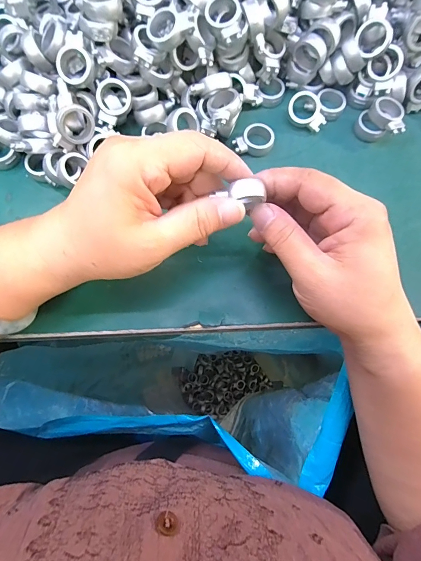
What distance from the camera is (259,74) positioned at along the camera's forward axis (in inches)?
11.13

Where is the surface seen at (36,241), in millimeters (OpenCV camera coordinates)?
(-93, -21, 179)

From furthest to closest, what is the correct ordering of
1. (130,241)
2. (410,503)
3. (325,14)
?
(325,14) → (410,503) → (130,241)

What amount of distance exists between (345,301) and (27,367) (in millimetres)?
330

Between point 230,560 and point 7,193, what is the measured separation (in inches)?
11.36

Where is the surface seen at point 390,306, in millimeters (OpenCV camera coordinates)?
(96, 14, 178)

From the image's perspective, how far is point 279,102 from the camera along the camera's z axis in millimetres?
288

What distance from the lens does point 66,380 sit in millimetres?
416

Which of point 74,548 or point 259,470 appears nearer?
point 74,548

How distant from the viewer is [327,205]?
0.597ft

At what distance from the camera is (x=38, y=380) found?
37.3 cm

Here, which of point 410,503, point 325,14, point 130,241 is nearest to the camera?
point 130,241

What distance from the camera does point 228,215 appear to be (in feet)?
0.596

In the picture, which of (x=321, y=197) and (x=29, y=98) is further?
(x=29, y=98)

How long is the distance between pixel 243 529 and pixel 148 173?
0.681 ft

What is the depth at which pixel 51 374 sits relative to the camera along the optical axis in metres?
0.390

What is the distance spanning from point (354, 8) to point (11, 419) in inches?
18.57

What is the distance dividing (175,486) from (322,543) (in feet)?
0.313

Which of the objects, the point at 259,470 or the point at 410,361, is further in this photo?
the point at 259,470

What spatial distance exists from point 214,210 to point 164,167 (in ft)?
0.112

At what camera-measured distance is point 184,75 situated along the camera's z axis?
10.71 inches

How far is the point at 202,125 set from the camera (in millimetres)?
265

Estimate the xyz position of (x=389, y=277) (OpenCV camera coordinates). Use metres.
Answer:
(0.096, -0.002, 0.178)
